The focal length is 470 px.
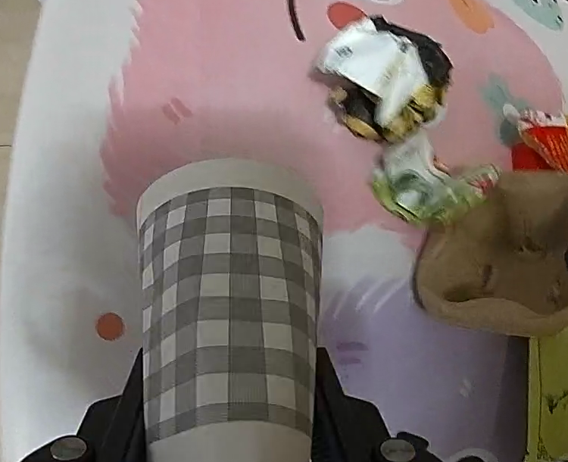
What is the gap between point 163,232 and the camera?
10.2cm

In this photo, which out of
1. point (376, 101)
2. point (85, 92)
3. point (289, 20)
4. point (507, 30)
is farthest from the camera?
point (507, 30)

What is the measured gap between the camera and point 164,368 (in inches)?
3.34

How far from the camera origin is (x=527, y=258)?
0.752ft

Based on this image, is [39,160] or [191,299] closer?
[191,299]

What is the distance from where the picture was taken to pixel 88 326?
0.615 ft

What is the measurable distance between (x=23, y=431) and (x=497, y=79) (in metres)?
0.397

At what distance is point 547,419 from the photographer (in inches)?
8.20

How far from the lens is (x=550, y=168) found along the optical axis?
0.285m

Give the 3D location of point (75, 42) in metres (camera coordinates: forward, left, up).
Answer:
(0.228, 0.114, 0.108)

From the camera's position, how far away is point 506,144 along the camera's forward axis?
0.317m

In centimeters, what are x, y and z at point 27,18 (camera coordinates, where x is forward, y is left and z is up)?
(92.7, 60.7, 53.0)

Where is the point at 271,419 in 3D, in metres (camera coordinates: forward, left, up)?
(0.079, 0.002, -0.034)

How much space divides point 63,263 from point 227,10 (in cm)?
18.4

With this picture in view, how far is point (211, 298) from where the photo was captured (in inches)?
3.52

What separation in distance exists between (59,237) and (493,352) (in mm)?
248

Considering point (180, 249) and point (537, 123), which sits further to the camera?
point (537, 123)

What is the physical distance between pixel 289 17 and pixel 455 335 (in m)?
0.221

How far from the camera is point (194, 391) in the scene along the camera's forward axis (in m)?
0.080

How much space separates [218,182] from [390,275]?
161 millimetres

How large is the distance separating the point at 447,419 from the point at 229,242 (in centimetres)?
19.7

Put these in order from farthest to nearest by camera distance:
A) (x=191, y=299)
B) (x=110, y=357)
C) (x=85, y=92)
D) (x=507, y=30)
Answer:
(x=507, y=30) → (x=85, y=92) → (x=110, y=357) → (x=191, y=299)
